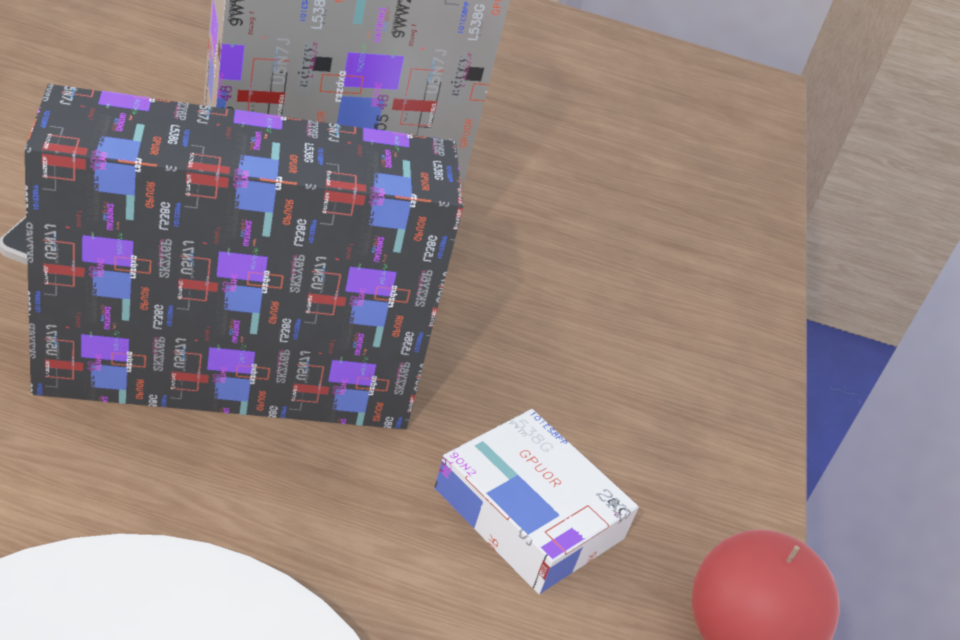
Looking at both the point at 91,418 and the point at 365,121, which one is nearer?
the point at 91,418

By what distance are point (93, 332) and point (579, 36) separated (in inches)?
24.93

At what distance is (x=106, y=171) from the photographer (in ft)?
1.90

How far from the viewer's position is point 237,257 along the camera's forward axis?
0.62 metres

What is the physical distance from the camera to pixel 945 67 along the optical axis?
1784 mm

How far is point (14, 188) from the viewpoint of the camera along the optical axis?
79.7cm

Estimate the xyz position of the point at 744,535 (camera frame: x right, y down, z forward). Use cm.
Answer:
(13.4, 10.9, 62.2)

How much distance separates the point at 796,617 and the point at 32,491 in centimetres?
38.2

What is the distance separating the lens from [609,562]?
0.67 m

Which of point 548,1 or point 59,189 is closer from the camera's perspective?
point 59,189

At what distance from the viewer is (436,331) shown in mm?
780

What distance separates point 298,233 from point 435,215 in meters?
0.07

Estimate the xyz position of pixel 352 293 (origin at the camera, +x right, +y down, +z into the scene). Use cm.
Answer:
(-6.6, -1.4, 63.8)

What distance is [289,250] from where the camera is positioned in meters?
0.62

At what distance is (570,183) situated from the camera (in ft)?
3.10

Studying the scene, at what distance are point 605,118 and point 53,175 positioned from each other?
556mm

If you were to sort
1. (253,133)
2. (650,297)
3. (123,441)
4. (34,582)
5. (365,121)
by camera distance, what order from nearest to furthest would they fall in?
(34,582) → (253,133) → (123,441) → (365,121) → (650,297)
